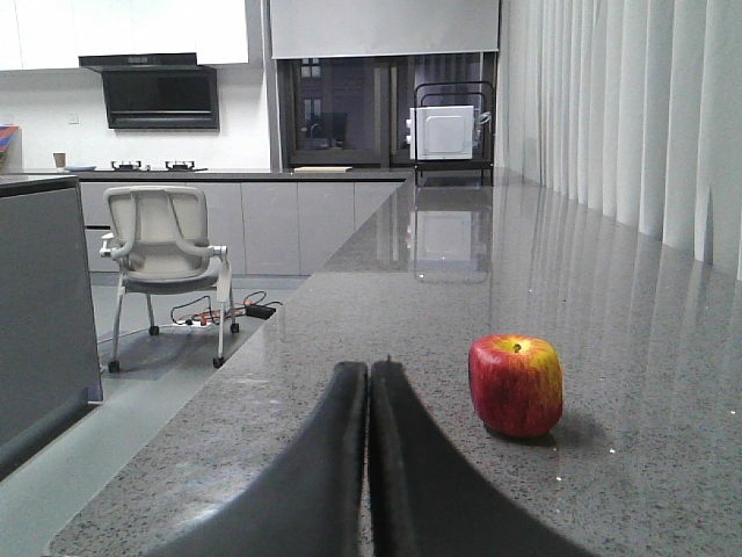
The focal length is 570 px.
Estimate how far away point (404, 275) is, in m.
0.938
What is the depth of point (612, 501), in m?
0.338
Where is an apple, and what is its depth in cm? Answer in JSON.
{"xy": [514, 368], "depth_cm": 39.6}
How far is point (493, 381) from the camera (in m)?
0.401
